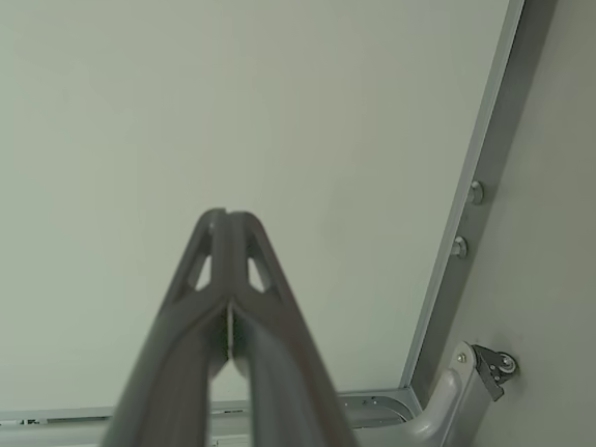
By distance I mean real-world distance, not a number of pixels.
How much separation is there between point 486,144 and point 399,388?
47.0cm

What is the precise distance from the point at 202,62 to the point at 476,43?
1.140 ft

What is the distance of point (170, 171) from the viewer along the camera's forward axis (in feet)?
2.199

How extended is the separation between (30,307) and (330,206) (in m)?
0.479

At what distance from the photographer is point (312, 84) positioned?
652mm

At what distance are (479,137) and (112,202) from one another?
51.9cm

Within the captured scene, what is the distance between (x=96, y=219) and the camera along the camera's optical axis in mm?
682

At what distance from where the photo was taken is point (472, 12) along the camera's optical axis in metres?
0.648

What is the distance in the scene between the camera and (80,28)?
1.796 feet

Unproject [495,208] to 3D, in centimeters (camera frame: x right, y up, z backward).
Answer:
(30.0, 2.4, -84.0)

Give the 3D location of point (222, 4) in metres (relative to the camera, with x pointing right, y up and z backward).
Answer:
(-0.087, 0.256, -0.573)

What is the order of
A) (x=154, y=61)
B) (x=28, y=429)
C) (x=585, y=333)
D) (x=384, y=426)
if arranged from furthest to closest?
(x=384, y=426), (x=28, y=429), (x=585, y=333), (x=154, y=61)

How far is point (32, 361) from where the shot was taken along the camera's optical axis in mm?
794

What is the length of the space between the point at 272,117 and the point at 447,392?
1.627ft

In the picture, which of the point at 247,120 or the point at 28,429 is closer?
the point at 247,120

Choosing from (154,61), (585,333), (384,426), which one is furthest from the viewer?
(384,426)

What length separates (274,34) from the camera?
0.606 metres

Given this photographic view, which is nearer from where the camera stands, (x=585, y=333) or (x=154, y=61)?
(x=154, y=61)

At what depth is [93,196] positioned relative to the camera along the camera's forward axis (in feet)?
2.176

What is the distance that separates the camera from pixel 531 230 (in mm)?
766

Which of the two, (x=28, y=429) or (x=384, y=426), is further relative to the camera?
(x=384, y=426)

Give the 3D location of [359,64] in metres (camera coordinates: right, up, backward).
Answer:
(0.077, 0.200, -0.652)

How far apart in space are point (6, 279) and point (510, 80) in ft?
2.611
